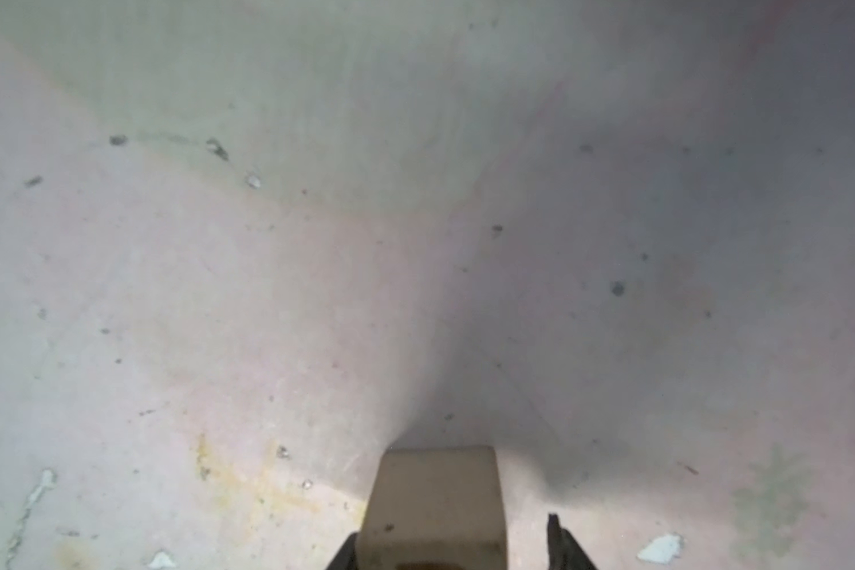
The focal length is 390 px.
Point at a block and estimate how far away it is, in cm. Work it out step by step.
Pixel: (430, 539)
Edge pixels: (356, 554), (507, 550)
Size in pixels = sqrt((507 - 356)**2 + (554 - 550)**2) = 151 px
Actual size ~ 2.9 cm
Depth = focal length * actual size / size in pixels = 390 * 2.9 / 151 = 7.5 cm
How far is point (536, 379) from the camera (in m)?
0.096
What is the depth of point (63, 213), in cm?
8.7
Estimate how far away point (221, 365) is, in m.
0.096
